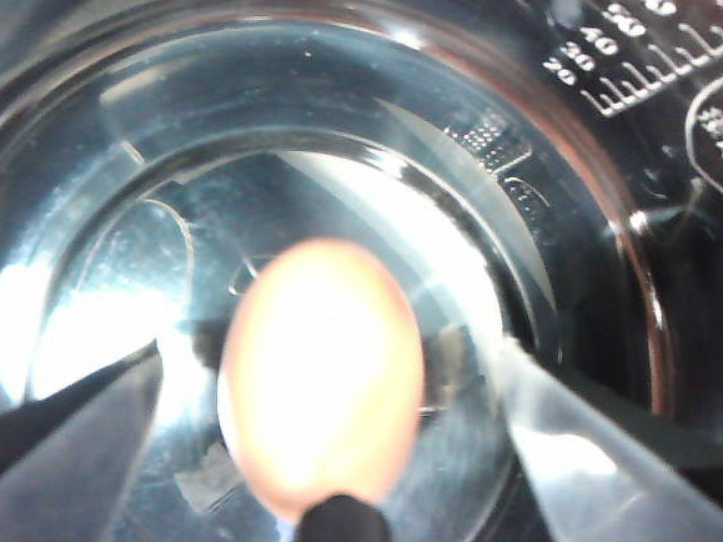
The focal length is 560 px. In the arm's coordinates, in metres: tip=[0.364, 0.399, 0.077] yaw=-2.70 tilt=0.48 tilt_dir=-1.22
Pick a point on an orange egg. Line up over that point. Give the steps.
Orange egg: at (324, 374)
Spot straight below the gripper: (332, 349)
Offset right in the image ≈ -0.003 m
Offset up in the image ≈ -0.002 m
Image right, in the arm's axes = (cos(yaw), sin(yaw)) = (cos(-2.70), sin(-2.70)) = (-0.904, -0.427)
Image up, in the arm's axes = (-sin(yaw), cos(yaw)) = (0.427, -0.904)
Move = offset right × image right + offset up × image up = -0.003 × (-0.904, -0.427) + (-0.002) × (0.427, -0.904) = (0.002, 0.003) m
Target = tip + move = (0.364, 0.399) + (0.002, 0.003) = (0.366, 0.402) m
Distance to move = √(0.002² + 0.003²) = 0.004 m
Lined up already (within 0.02 m)? 0.004 < 0.02, so yes
